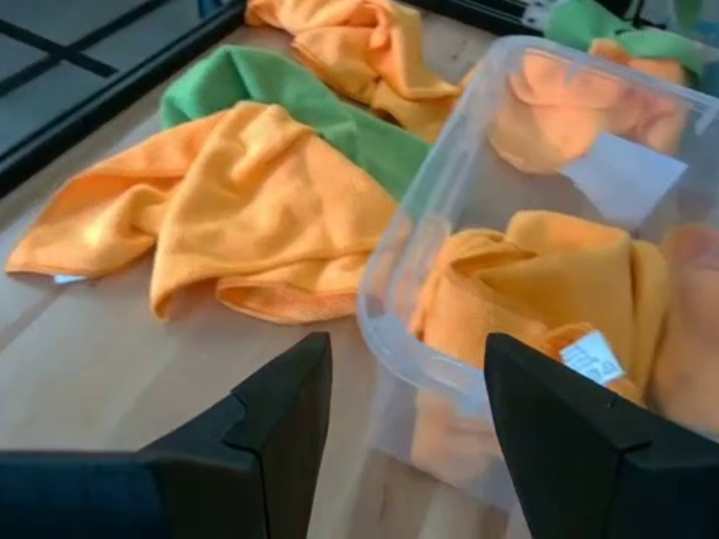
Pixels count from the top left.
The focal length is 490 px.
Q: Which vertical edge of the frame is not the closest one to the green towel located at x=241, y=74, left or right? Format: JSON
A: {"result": "right"}
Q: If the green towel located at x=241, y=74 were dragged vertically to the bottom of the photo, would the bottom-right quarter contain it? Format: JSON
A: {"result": "no"}
